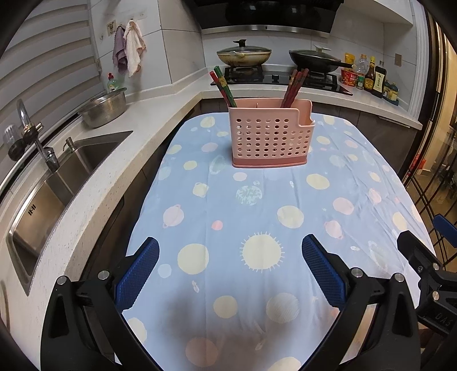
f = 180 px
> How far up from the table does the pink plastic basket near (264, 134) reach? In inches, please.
5.5 inches
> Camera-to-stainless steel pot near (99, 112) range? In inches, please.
22.4 inches
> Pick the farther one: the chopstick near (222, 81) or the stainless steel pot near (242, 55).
the stainless steel pot
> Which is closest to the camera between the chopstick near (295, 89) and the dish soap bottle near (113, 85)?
the chopstick
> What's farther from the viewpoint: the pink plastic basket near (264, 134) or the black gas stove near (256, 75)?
the black gas stove
